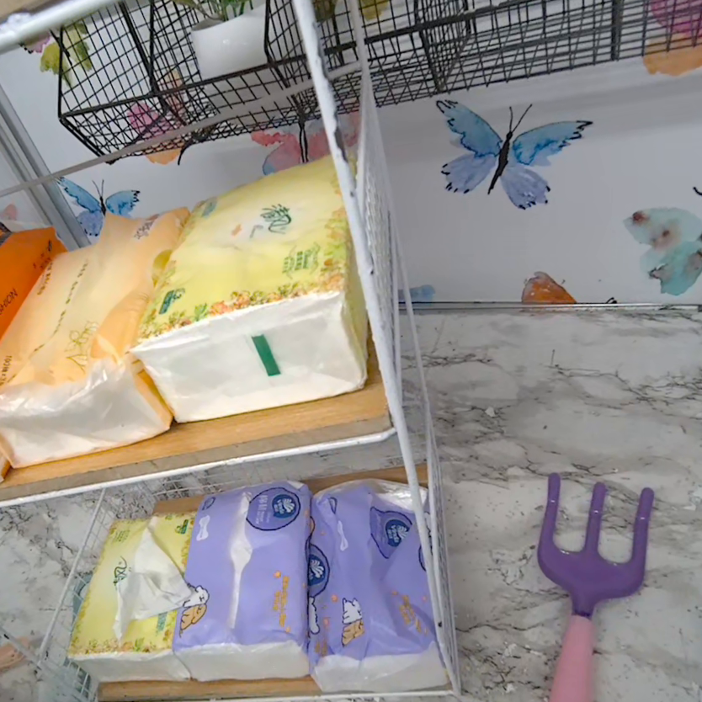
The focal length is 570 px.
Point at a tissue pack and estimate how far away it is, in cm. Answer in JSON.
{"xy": [240, 636], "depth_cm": 39.5}
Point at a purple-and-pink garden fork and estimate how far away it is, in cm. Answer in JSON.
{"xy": [599, 580], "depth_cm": 40.8}
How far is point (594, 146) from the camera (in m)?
0.533
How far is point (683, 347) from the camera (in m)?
0.536
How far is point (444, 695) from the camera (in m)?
0.394
